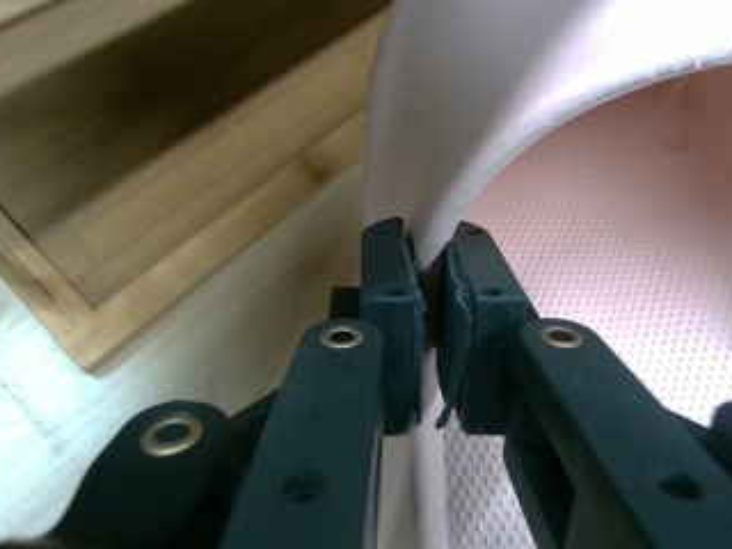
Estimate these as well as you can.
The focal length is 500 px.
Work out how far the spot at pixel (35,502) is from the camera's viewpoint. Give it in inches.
8.5 in
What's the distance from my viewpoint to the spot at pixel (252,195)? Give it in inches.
10.8 in
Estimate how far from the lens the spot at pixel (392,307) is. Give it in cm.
8.3 cm
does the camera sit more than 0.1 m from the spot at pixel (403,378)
Nope
